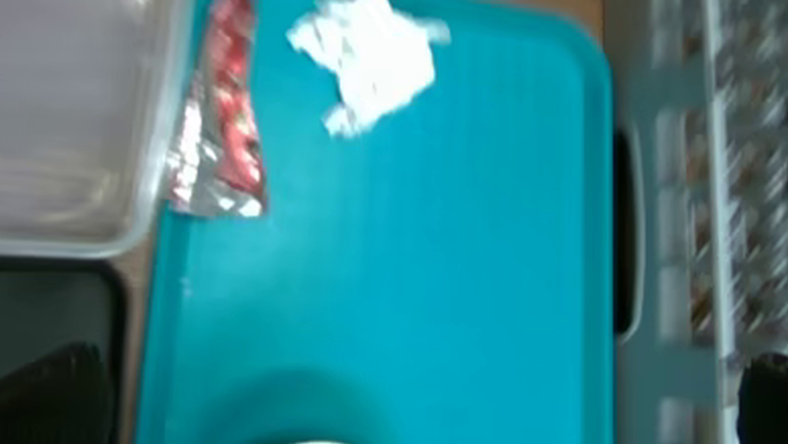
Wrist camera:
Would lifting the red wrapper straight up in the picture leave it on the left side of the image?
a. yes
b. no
a
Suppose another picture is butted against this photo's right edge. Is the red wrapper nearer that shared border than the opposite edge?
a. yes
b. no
b
